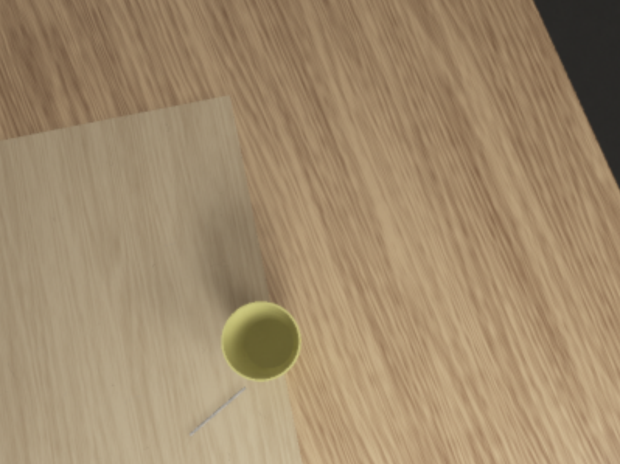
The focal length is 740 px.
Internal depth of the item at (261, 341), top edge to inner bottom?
8 centimeters

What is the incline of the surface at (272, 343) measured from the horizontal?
0°

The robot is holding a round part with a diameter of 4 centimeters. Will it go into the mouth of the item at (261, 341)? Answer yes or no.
yes

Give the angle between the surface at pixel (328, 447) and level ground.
0°

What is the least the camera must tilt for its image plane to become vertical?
80°

